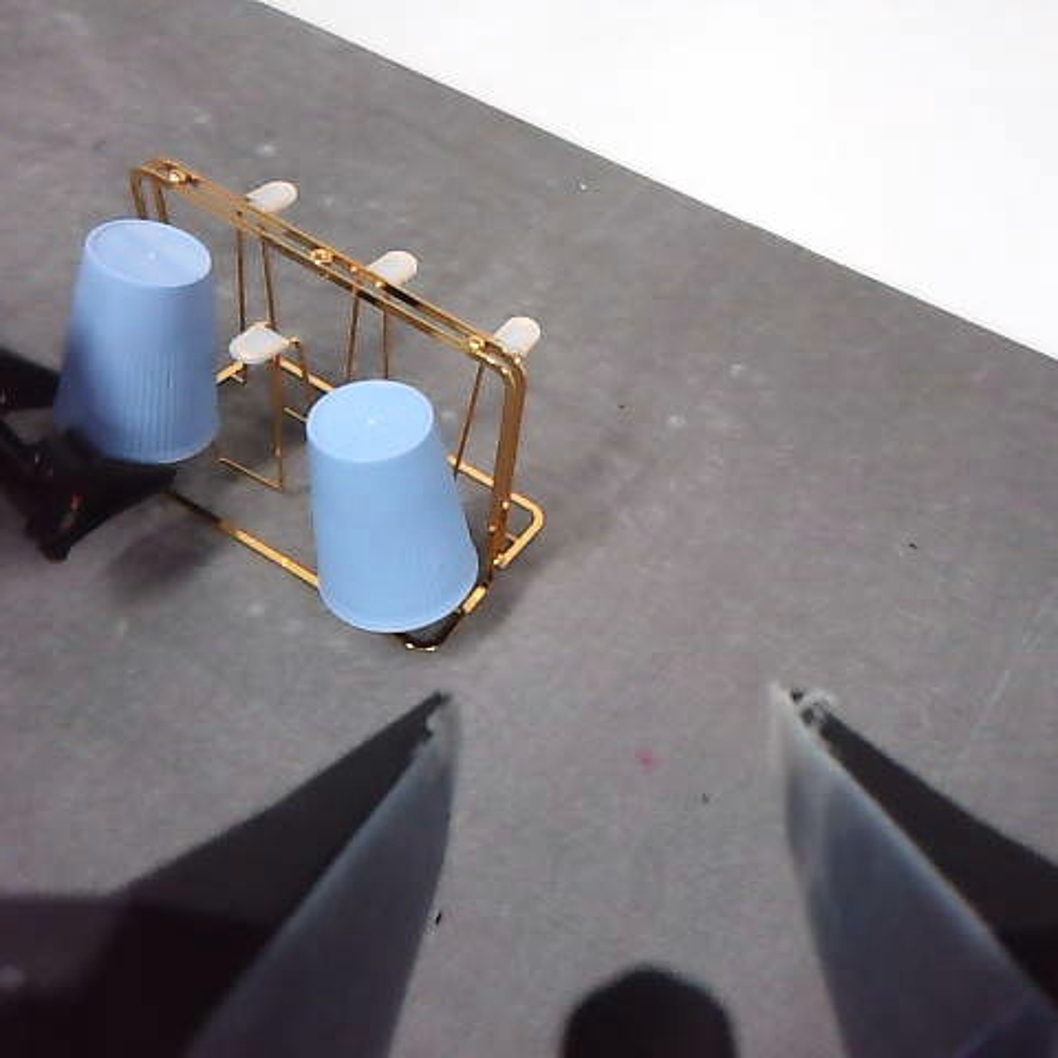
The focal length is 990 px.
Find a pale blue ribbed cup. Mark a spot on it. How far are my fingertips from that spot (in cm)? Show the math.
Where the fingertips would meet: at (633, 717), depth ≈ 13.4 cm
Pale blue ribbed cup: at (139, 353), depth ≈ 46.0 cm
Forward = object depth − fingertip depth = 46.0 − 13.4 = 32.6 cm
Right of the fingertips ≈ -22.7 cm
Down from the fingertips ≈ -10.5 cm
Total distance = √(forward² + right² + down²) = √(32.6² + (-22.7)² + (-10.5)²) = 41.1 cm
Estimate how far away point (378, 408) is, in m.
0.449
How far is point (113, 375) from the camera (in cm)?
46.3
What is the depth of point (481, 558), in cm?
58.3
